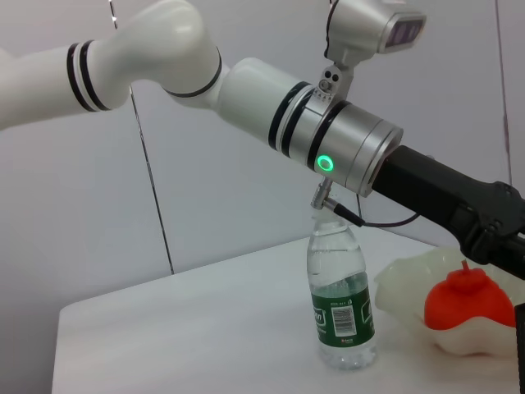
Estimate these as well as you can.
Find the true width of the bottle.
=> Approx. 5.7 cm.
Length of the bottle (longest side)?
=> Approx. 16.7 cm.
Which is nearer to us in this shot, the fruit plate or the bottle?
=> The bottle.
